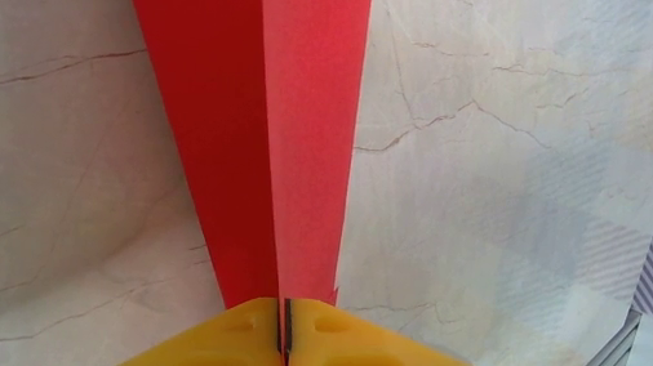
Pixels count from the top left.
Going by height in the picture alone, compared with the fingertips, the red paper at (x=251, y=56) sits higher.
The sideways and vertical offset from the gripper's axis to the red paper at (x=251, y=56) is 0.7 centimetres to the left and 4.0 centimetres up.
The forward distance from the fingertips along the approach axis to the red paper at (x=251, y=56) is 3.8 centimetres.
